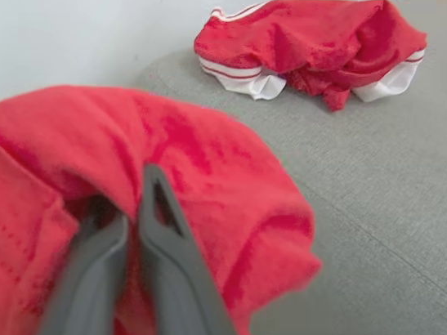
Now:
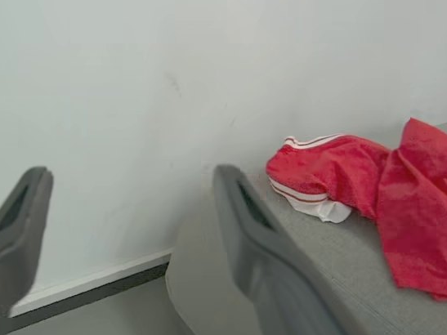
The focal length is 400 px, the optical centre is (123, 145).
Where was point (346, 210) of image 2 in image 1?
[281, 83]
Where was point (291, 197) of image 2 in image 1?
[221, 75]
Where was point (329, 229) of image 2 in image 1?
[262, 106]
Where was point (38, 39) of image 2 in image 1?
out of view
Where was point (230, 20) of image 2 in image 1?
out of view
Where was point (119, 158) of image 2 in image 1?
[29, 47]
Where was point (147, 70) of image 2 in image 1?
out of view
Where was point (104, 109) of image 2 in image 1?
out of view
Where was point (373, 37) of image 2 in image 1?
out of view
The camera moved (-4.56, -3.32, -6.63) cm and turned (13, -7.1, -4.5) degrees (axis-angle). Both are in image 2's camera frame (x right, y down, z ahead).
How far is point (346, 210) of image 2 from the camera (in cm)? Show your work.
Same point in image 1: (281, 83)
Lens distortion: small
Without the rotation = (281, 83) rotated by (-13, 7.1, 4.5) degrees = (342, 189)
Parallax in y = 189 - 210 = -21 px
Pixels from centre = 189 - 145 = 44 px
Depth = (focal length × move down - pixels from centre × move ahead) / parallax = (400 × (-3.32) - 44 × (-6.63)) / (-21) = (-1328 - (-291.72)) / (-21) = -1036.28 / (-21) = 49.3 cm
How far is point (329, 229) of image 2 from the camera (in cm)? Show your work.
Same point in image 1: (262, 106)
Lens distortion: small
Without the rotation = (262, 106) rotated by (-13, 7.1, 4.5) degrees = (321, 211)
Parallax in y = 211 - 229 = -18 px
Pixels from centre = 211 - 145 = 66 px
Depth = (focal length × move down - pixels from centre × move ahead) / parallax = (400 × (-3.32) - 66 × (-6.63)) / (-18) = (-1328 - (-437.58)) / (-18) = -890.42 / (-18) = 49.5 cm
